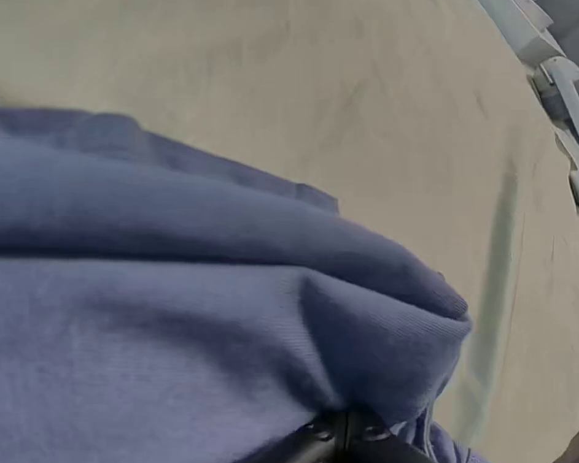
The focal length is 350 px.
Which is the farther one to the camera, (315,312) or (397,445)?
(315,312)

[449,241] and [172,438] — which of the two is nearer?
[172,438]

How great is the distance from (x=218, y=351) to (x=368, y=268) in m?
0.050

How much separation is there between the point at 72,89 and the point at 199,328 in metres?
0.100

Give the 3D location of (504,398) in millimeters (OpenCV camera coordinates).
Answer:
(110, 88, 144)

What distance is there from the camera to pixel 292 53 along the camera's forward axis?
17.3 cm

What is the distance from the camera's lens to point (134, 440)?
0.076 meters

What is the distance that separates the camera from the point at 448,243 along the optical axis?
168 mm

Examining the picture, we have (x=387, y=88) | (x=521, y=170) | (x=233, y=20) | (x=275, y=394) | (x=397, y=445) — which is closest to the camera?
(x=397, y=445)

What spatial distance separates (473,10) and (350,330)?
60.3 cm

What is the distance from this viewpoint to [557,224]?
25.7 cm

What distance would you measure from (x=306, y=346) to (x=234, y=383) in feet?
0.076

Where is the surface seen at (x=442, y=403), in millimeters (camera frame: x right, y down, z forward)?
(64, 74, 127)

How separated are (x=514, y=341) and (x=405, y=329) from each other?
0.402 feet

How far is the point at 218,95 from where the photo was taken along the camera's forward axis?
14.0 centimetres

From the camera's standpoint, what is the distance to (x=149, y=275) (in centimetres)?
8.8

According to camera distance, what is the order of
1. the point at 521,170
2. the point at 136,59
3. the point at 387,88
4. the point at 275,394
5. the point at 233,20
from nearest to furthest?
the point at 275,394, the point at 136,59, the point at 233,20, the point at 387,88, the point at 521,170

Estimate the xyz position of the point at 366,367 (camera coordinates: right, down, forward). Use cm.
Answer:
(2.2, 4.0, 9.4)

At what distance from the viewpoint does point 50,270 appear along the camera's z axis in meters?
0.079

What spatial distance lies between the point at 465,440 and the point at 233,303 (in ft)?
0.399

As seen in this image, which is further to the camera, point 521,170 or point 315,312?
point 521,170

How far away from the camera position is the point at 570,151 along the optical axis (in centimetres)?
37.2

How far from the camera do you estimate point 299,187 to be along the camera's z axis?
0.133 m
